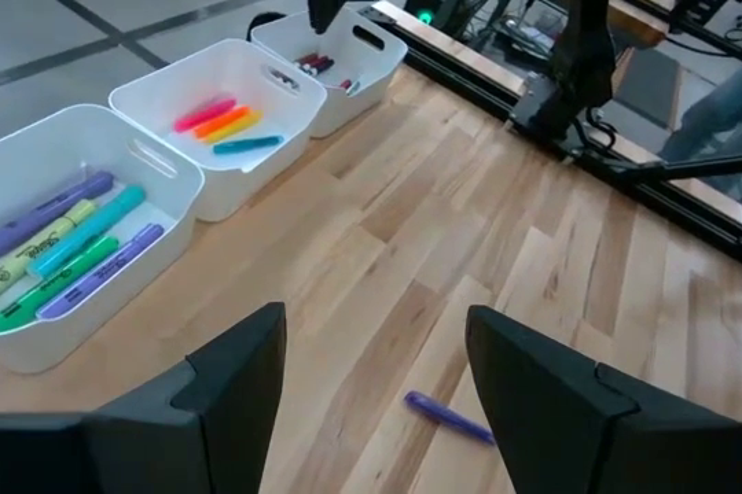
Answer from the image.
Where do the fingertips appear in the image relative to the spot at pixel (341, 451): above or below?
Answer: above
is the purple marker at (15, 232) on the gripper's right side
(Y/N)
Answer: N
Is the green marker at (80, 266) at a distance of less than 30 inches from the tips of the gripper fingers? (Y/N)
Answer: Y
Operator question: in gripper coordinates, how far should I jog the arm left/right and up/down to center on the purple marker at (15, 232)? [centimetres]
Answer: 27.7 centimetres left / 5.3 centimetres down
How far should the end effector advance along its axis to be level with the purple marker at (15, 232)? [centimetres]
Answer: 24.3 centimetres
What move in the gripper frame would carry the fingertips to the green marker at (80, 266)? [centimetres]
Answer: 22.2 centimetres left / 7.8 centimetres down / 23.2 centimetres forward
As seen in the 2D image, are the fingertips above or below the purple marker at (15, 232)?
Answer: below
